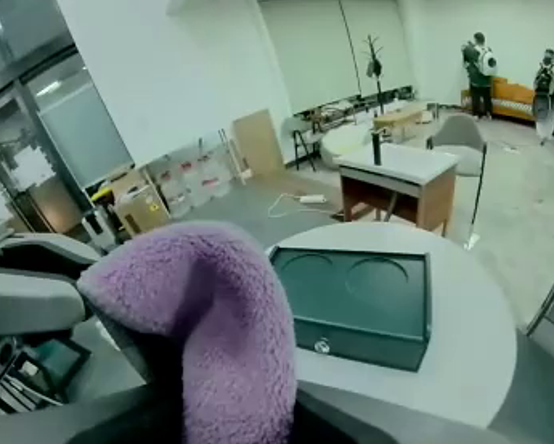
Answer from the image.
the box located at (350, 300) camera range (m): 0.30
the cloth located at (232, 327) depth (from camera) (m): 0.07
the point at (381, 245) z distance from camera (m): 0.48
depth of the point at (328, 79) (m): 4.09
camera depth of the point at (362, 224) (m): 0.56
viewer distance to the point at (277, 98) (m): 3.59
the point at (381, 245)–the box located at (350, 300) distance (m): 0.22
